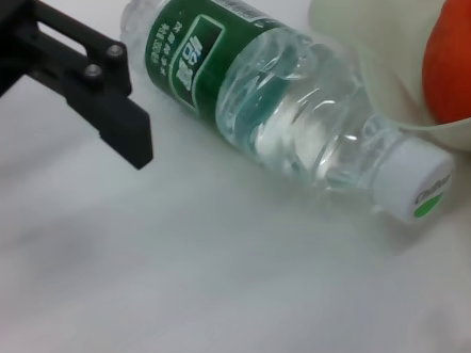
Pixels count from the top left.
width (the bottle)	6 centimeters
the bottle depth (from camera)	27 centimeters
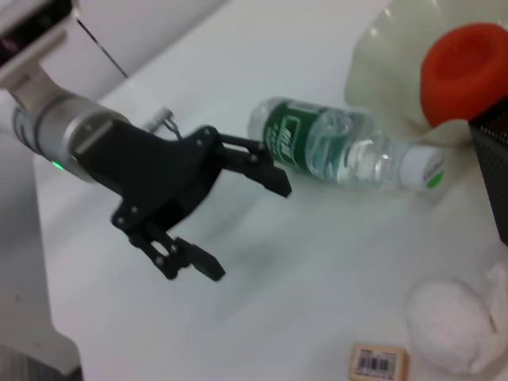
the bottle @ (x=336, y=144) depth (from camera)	37 centimeters
